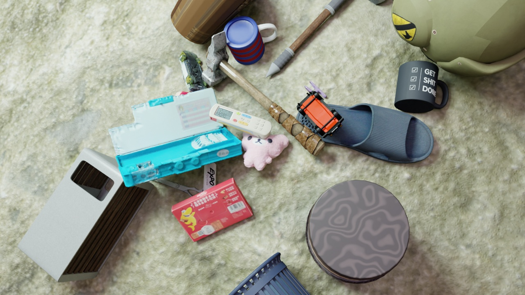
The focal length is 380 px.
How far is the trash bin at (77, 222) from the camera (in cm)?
76.3
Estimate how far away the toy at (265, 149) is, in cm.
75.3
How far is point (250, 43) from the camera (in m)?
0.775
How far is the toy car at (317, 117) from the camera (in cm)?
70.1
